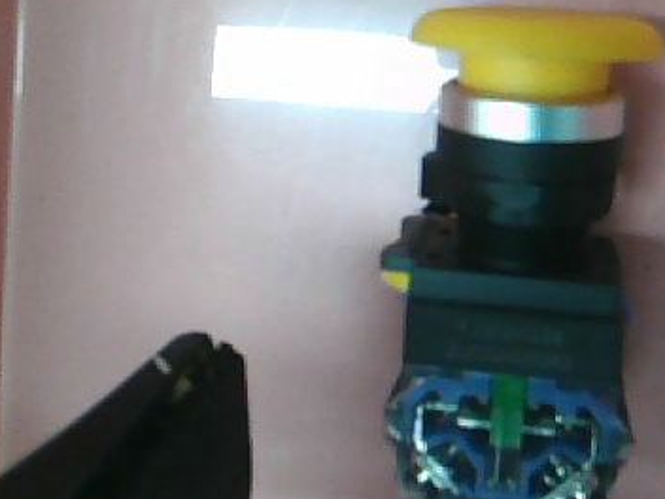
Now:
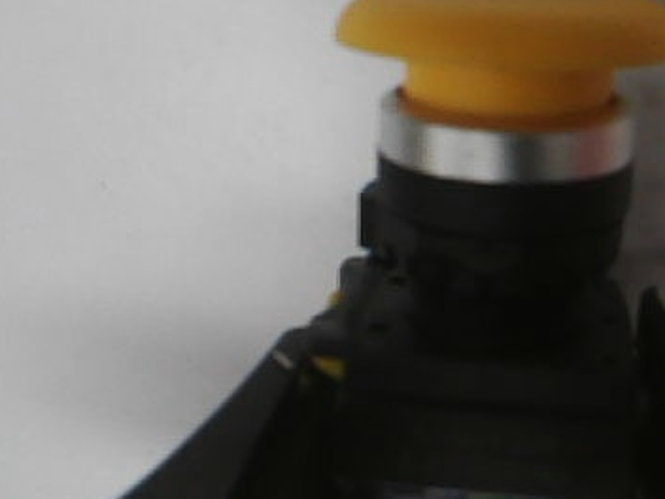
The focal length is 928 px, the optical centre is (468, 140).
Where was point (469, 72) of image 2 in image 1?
moved
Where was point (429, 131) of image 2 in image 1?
moved
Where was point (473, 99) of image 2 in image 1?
moved
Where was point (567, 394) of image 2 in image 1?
moved
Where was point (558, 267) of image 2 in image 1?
moved
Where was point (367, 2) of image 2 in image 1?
moved
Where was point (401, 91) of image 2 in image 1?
moved
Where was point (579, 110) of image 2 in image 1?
moved
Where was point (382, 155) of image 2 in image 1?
moved
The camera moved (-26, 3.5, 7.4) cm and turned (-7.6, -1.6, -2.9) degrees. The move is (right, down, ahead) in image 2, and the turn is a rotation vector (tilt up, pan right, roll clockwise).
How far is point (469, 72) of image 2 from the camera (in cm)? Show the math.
Match in image 1: it moved, so can't triangulate
Depth ≈ 9.2 cm
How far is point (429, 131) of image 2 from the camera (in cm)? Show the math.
Match in image 1: it moved, so can't triangulate
Depth ≈ 9.2 cm
